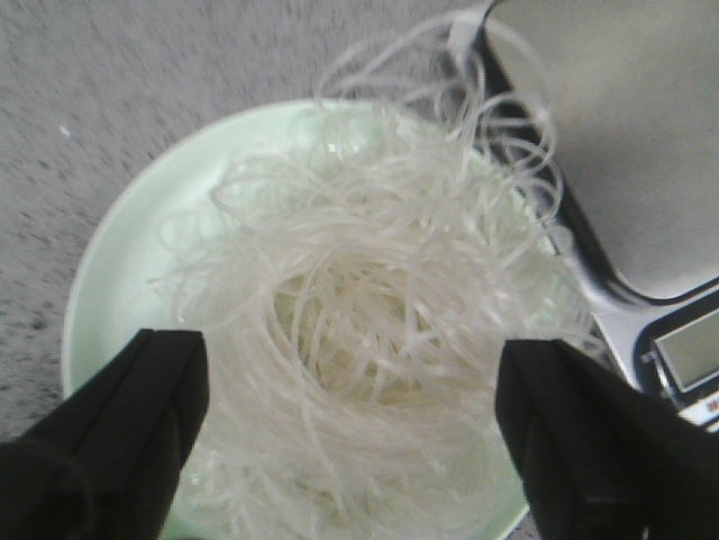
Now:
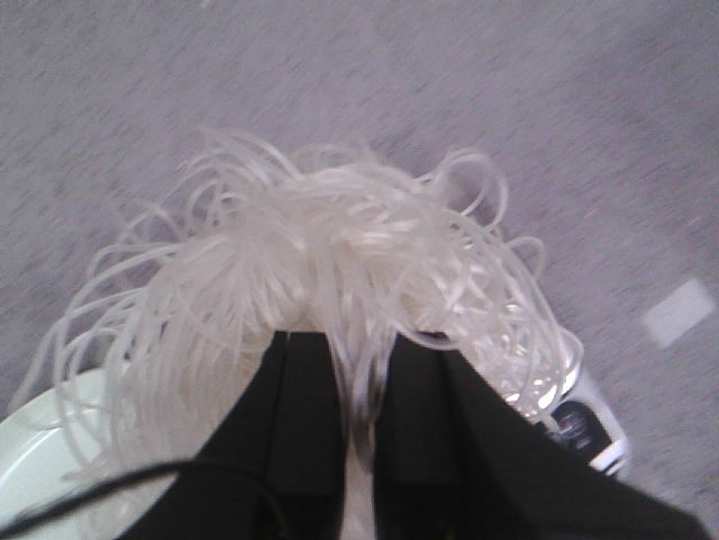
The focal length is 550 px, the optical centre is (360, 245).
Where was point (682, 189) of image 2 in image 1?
out of view
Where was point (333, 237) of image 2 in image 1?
moved
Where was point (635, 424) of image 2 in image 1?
out of view
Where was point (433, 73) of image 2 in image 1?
out of view
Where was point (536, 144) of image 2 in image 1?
out of view
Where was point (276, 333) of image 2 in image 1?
on the gripper
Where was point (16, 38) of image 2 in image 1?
out of view
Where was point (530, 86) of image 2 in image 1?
out of view
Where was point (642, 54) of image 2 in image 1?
out of view
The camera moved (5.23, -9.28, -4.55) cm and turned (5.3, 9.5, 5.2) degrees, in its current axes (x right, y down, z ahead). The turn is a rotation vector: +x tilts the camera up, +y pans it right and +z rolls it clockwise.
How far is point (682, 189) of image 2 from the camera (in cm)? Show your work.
In image 1: out of view, so can't triangulate
Estimated depth ≈ 42.2 cm
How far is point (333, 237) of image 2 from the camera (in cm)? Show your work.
In image 1: it moved, so can't triangulate
Estimated depth ≈ 14.1 cm
